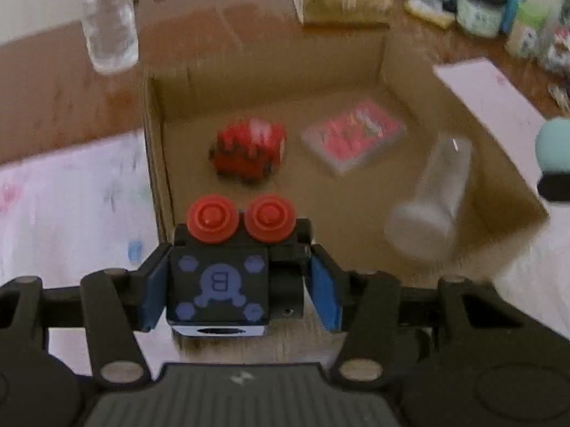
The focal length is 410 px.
est. distance the cardboard box at (301,81) to the red toy truck at (247,150)	119 mm
width of the red toy truck in scene	55 mm
range to the cardboard box at (301,81)	389 mm
